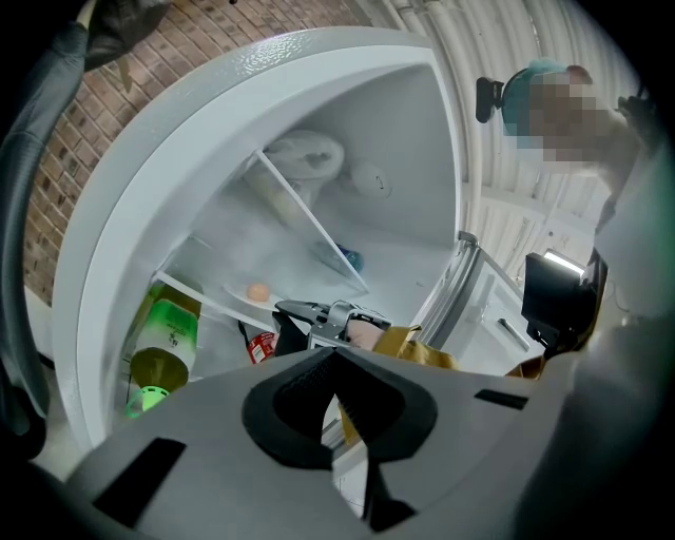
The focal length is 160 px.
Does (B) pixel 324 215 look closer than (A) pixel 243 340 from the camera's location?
No

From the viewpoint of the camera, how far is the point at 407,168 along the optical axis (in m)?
0.28

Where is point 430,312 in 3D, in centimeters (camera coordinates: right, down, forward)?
(22.1, 10.5, 33.3)

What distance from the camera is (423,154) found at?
0.23m

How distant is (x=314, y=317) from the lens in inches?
9.39

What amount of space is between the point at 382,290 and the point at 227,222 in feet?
1.55

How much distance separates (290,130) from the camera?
0.27m

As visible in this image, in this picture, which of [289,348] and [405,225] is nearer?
[289,348]

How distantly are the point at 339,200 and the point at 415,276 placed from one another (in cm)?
35.8

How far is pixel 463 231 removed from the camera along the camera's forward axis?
36.5 cm

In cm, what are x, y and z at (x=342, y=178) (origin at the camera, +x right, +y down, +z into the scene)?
(1.7, -25.9, 42.5)

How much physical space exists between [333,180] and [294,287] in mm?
405

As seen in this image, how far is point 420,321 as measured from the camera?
13.32 inches

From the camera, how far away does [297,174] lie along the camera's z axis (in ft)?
1.07

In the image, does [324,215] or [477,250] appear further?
[324,215]

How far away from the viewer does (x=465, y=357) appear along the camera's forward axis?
10.55 inches

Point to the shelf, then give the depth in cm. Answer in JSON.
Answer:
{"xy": [188, 292], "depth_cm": 16.4}

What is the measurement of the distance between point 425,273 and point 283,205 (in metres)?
0.41

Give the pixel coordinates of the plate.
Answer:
[240,299]
